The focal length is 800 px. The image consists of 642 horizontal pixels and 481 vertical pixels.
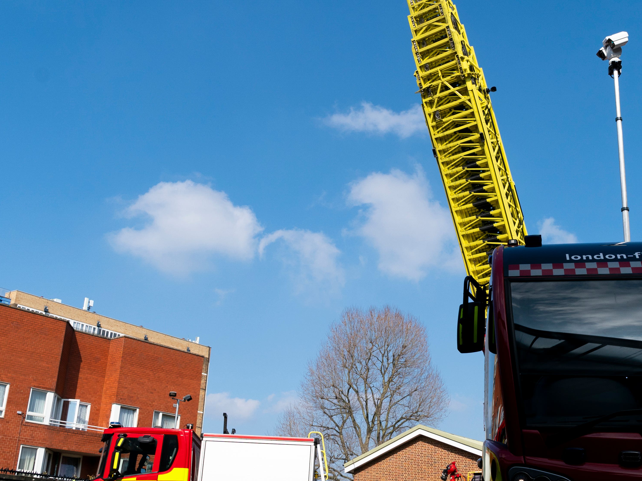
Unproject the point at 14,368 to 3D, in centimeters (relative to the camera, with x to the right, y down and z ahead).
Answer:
(-1252, 530, 3498)

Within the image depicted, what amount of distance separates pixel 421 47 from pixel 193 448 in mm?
11671

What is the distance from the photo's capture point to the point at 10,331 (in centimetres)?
3514

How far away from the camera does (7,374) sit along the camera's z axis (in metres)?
34.7

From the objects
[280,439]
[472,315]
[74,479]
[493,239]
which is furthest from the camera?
[74,479]

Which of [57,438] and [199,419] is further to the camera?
[199,419]

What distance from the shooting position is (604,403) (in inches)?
210

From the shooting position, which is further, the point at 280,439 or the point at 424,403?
the point at 424,403

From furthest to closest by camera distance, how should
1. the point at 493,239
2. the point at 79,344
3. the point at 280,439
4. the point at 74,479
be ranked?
the point at 79,344
the point at 74,479
the point at 493,239
the point at 280,439

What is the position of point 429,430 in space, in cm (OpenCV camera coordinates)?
(421, 728, 3026)

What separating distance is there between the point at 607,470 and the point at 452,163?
49.7ft

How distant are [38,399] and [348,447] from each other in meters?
13.5

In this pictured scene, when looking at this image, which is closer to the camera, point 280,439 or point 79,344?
point 280,439

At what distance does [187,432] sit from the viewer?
1555 cm

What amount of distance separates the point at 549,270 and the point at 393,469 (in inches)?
1036

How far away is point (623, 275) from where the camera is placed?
601cm

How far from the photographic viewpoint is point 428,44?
2083 cm

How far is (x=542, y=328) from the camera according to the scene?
19.1ft

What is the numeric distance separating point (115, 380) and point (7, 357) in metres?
5.64

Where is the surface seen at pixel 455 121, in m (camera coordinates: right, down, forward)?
(3.39, -2.99, 19.67)

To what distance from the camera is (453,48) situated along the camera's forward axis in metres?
20.3

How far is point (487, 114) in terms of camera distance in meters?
19.9

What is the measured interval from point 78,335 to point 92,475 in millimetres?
6522
